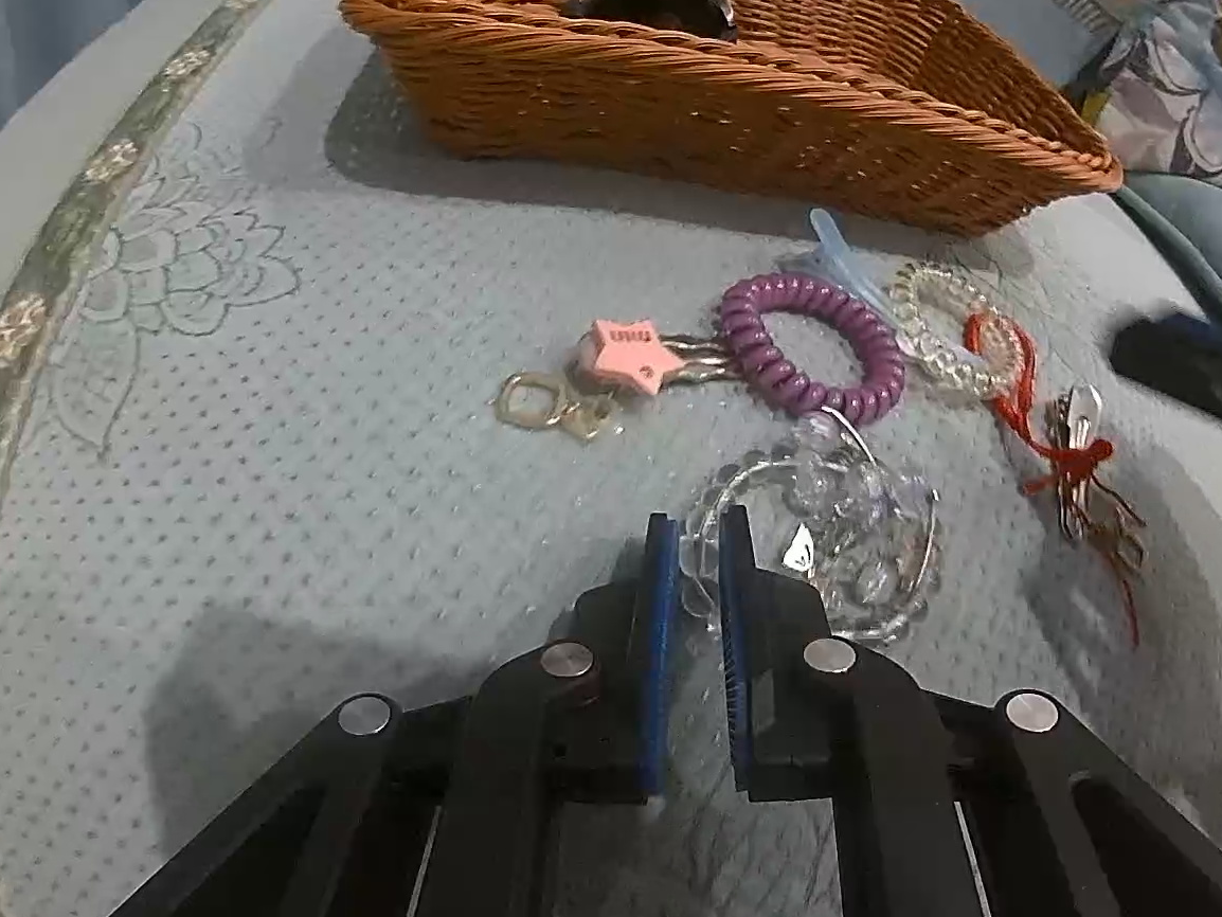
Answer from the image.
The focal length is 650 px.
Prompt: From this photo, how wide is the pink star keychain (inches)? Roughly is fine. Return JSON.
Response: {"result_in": 1}

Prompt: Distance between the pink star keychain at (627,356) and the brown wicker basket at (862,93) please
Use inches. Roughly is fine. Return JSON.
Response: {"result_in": 4}

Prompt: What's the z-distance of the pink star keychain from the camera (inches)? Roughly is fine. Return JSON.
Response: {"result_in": 6}

